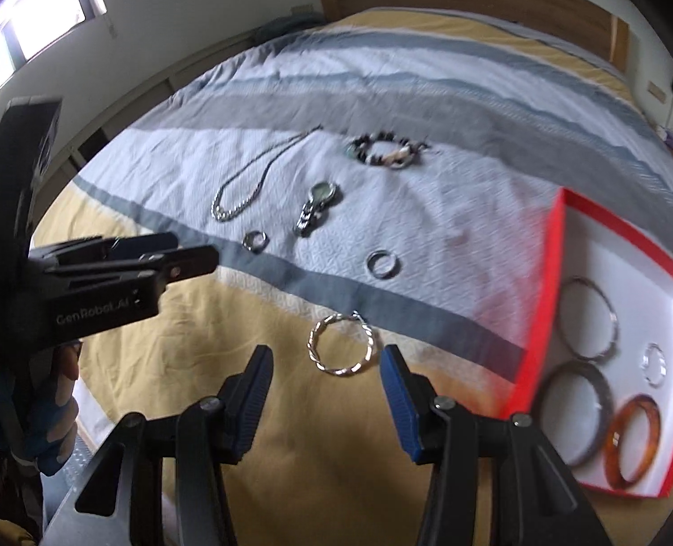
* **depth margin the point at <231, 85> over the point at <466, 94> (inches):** 8
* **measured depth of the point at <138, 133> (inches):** 18
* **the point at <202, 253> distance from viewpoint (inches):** 6
